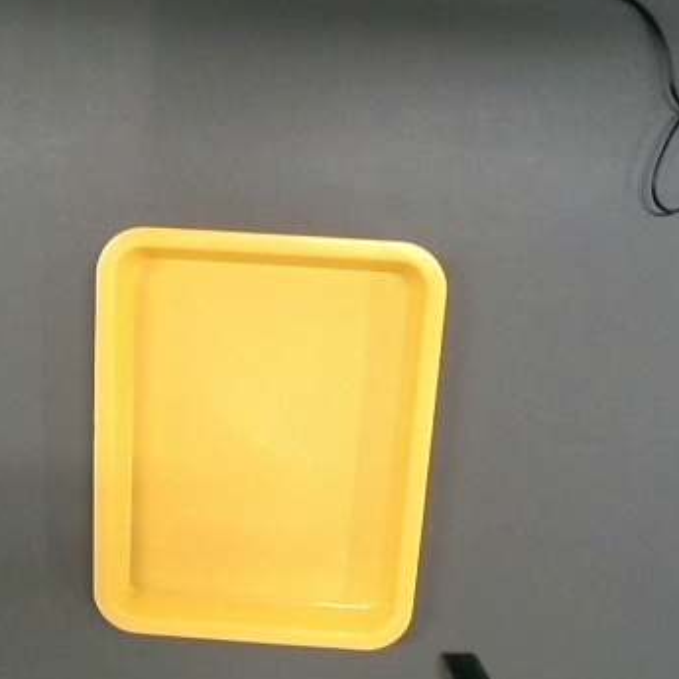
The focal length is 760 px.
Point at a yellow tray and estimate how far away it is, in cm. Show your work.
Location: (268, 361)
Edge pixels: (250, 640), (274, 235)
Span in the image = √((274 - 250)² + (640 - 235)²) = 406 px
Actual span ≈ 33.5 cm
Depth = focal length × actual span / span in the image = 760 × 33.5 / 406 = 62.7 cm
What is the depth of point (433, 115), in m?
0.574
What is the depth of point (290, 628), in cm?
64.6
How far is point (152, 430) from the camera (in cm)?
63.4
